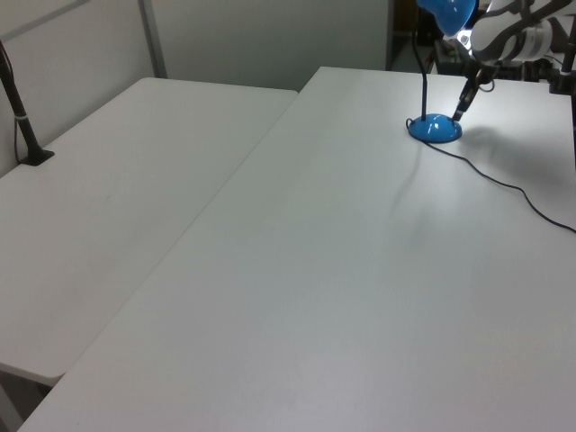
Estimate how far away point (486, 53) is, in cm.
115.7
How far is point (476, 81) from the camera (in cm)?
133.5
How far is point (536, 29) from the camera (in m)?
1.153
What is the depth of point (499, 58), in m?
1.166
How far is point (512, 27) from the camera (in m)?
1.090
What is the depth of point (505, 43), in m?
1.129
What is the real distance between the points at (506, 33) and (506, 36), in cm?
0.7
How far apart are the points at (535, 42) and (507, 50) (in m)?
0.066
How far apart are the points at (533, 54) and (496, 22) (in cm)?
12.8
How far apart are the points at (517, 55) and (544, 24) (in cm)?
8.4
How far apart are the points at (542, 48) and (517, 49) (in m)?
0.063
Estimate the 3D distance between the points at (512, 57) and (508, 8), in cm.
11.4
